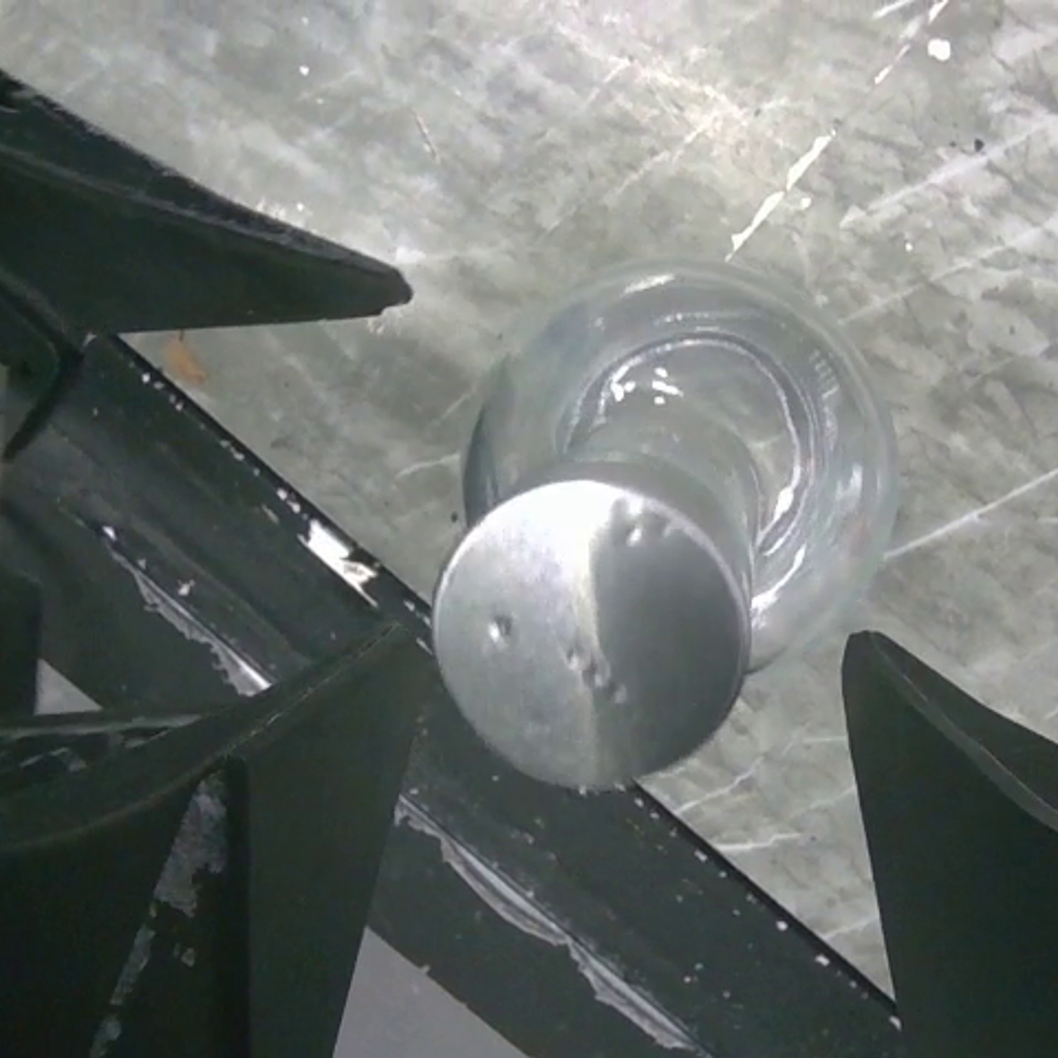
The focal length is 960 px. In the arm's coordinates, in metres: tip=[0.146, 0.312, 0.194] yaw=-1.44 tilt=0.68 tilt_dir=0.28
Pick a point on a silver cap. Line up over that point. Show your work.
Silver cap: at (594, 578)
Going straight down, the gripper lands at: (624, 644)
Gap right in the picture ≈ 0.005 m, after correcting for the viewing angle (in raw pixels, the point is left of the landing spot)
Gap up in the picture ≈ 0.024 m
Picture right, in the arm's axes = (cos(yaw), sin(yaw)) = (cos(-1.44), sin(-1.44)) = (0.130, -0.991)
Picture up, in the arm's axes = (-sin(yaw), cos(yaw)) = (0.991, 0.130)
Move = gap right × picture right + gap up × picture up = 0.005 × (0.130, -0.991) + 0.024 × (0.991, 0.130) = (0.024, -0.002) m
Goal = tip + move = (0.146, 0.312) + (0.024, -0.002) = (0.170, 0.310) m
Length of the move = √(0.024² + (-0.002)²) = 0.024 m
Already lined up (within 0.02 m)? 0.024 ≥ 0.02, so no
